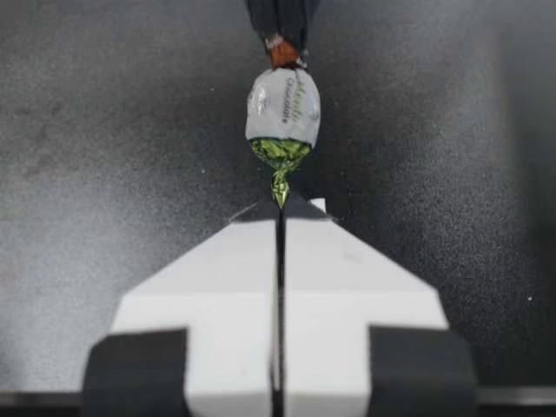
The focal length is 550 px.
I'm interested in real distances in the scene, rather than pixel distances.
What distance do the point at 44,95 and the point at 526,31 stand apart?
343 mm

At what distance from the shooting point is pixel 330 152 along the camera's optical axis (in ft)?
1.18

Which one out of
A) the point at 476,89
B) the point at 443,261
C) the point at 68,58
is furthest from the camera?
the point at 68,58

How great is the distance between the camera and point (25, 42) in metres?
0.42

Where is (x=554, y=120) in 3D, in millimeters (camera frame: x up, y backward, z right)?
(62, -354, 179)

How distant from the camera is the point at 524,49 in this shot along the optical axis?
376mm

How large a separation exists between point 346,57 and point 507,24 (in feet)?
0.38

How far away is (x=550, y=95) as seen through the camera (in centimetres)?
36.1

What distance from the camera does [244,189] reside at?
35.7 cm

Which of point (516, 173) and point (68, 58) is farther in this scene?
point (68, 58)

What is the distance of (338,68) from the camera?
15.11 inches

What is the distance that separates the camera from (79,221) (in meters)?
0.36

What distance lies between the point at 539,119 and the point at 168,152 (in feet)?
0.80

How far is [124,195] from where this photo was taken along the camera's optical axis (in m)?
0.36

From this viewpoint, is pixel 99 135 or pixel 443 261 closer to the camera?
pixel 443 261

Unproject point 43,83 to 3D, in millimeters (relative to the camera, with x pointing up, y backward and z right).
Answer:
(97, -403, -170)

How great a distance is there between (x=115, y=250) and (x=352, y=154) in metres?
0.16

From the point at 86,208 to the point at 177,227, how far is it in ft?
0.21

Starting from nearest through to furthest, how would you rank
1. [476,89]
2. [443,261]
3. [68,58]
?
[443,261]
[476,89]
[68,58]

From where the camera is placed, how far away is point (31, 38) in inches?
16.54

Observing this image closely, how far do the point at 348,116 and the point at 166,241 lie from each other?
0.475 feet

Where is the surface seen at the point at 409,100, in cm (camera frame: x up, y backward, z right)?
(7.7, -36.9, 8.9)

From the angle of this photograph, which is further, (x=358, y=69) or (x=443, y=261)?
(x=358, y=69)
